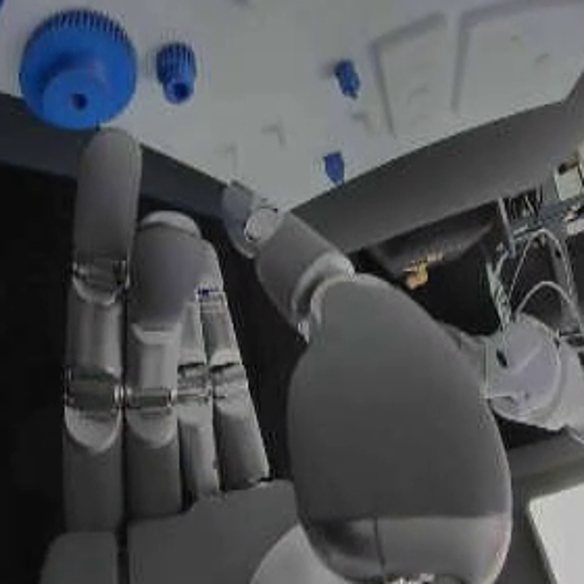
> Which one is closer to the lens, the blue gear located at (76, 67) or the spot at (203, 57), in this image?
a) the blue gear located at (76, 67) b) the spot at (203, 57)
a
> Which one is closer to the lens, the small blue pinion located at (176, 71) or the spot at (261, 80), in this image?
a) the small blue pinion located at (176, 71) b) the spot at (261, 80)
a
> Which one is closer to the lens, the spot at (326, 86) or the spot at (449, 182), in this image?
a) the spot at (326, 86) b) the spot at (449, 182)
a
